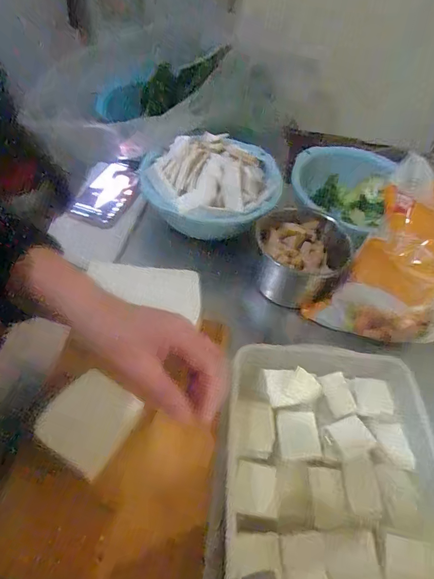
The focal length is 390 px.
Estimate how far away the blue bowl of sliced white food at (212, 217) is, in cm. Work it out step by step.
Opposite edges: (140, 186), (283, 186)
Physical span ≈ 22.5 cm
Span in pixels = 283 − 140 = 143 px
Distance = focal length × physical span / span in pixels = 390 × 22.5 / 143 = 61.4 cm
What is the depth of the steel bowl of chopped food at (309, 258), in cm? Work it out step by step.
Opposite edges: (298, 208), (298, 309)
Physical span ≈ 15.1 cm
Span in pixels = 309 − 208 = 101 px
Distance = focal length × physical span / span in pixels = 390 × 15.1 / 101 = 58.3 cm
